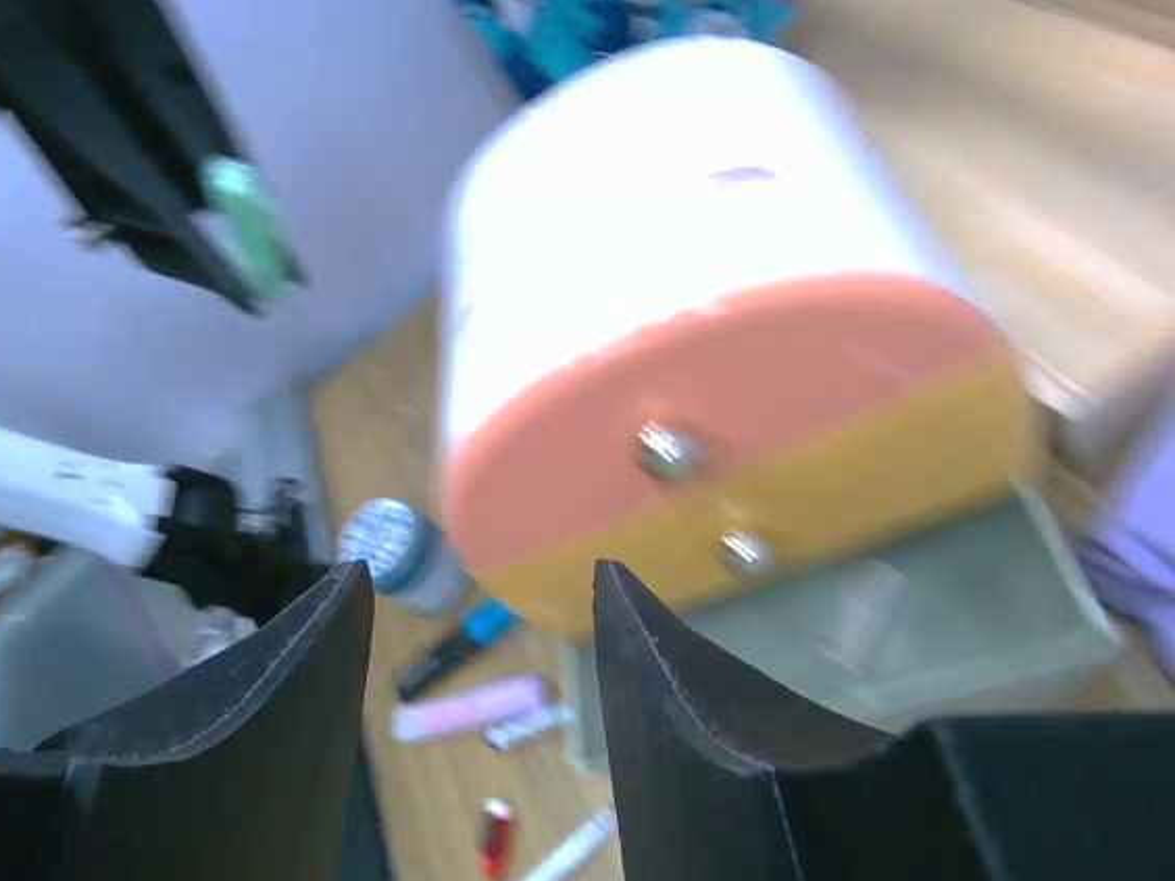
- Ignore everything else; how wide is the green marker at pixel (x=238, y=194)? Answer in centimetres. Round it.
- around 2 centimetres
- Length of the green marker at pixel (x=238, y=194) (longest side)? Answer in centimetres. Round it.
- around 5 centimetres
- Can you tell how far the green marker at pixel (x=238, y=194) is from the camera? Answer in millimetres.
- around 283 millimetres
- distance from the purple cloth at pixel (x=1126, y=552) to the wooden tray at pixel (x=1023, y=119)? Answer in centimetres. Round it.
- around 32 centimetres
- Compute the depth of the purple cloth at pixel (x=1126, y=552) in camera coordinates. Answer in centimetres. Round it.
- around 34 centimetres
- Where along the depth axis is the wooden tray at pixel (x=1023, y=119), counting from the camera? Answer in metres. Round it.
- around 0.52 metres
